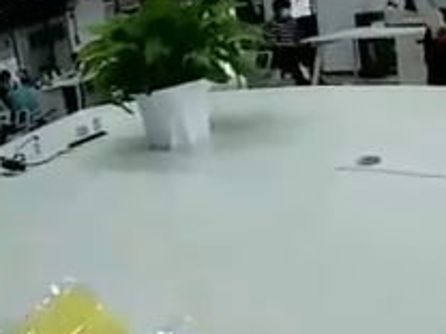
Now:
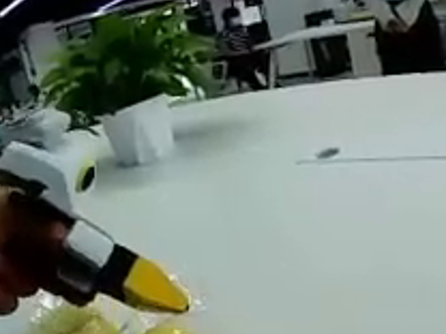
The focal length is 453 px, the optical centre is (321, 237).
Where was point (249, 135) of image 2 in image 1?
[288, 132]
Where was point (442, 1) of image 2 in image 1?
out of view
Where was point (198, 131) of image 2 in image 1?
[236, 122]
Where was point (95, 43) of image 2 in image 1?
[139, 20]
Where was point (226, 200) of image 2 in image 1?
[256, 198]
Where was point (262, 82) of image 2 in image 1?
[306, 77]
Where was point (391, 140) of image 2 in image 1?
[435, 155]
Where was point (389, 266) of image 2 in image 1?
[422, 296]
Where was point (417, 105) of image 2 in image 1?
out of view
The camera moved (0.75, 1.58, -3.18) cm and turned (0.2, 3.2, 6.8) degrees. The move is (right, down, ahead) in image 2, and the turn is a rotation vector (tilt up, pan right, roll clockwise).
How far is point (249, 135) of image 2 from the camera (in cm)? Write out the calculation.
Same point in image 1: (288, 132)
Lens distortion: small
Without the rotation = (288, 132) rotated by (-0.2, -3.2, -6.8) degrees = (250, 139)
Shift in y = 139 - 135 = 4 px, too small to triangulate
Estimated depth ≈ 89.0 cm
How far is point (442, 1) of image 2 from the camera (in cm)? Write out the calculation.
Same point in image 1: out of view, so can't triangulate
Estimated depth ≈ 264.2 cm
